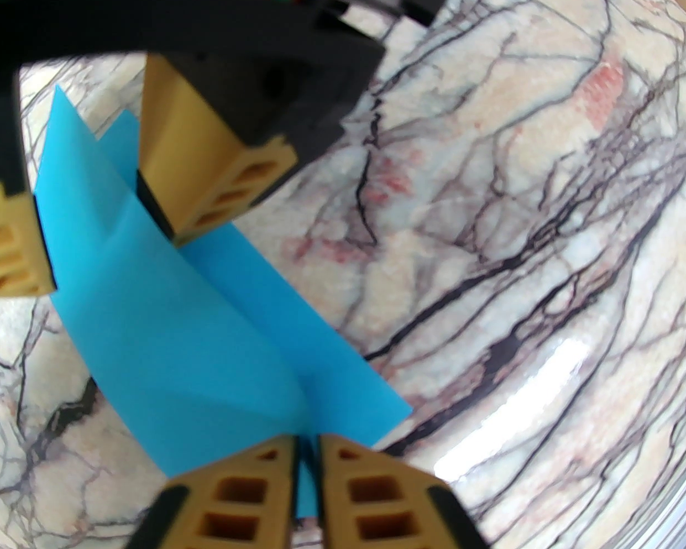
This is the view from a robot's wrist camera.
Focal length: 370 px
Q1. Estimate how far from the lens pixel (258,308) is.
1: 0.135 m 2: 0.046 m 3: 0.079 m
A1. 1: 0.135 m

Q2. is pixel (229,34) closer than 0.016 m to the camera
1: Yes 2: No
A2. 2: No

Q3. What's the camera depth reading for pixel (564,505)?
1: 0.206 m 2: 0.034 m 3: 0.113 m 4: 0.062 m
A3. 3: 0.113 m

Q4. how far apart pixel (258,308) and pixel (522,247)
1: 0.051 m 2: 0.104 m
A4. 2: 0.104 m

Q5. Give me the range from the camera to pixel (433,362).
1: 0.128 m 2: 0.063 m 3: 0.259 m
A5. 1: 0.128 m

